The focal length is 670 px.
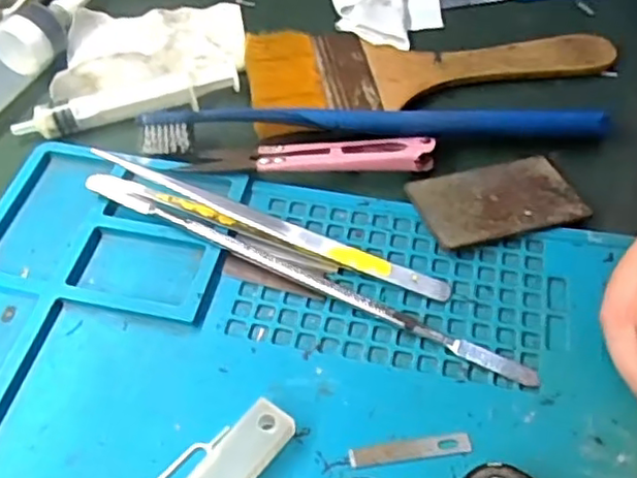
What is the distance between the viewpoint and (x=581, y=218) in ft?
0.810

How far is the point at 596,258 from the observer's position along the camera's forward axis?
238 mm

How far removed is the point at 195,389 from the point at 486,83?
7.40 inches

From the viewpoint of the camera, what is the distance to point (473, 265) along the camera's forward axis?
0.237 metres

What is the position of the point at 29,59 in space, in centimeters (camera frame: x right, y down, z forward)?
(-12.6, -7.8, 29.5)

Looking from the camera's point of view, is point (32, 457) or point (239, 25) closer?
point (32, 457)

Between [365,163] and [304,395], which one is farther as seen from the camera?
[365,163]

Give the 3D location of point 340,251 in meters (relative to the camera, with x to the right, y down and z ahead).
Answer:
(0.007, 0.004, 0.233)

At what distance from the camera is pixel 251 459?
0.185 m

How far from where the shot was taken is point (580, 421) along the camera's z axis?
0.199 m

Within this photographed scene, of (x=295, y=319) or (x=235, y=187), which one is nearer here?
(x=295, y=319)

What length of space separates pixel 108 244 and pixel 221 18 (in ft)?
0.466

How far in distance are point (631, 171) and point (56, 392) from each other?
0.229m

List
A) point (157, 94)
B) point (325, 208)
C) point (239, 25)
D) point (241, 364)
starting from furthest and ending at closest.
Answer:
point (239, 25) > point (157, 94) > point (325, 208) > point (241, 364)

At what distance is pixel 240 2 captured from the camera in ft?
1.123

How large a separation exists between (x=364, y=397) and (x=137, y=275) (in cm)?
9.2

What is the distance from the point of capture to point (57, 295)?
0.736 ft

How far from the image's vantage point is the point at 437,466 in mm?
191

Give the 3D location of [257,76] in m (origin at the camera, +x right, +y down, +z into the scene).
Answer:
(-0.026, -0.069, 0.292)

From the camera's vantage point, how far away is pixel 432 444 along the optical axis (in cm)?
19.5

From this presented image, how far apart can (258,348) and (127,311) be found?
46 millimetres

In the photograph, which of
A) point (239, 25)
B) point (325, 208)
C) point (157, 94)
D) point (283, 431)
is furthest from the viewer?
point (239, 25)

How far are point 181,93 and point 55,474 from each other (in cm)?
16.1
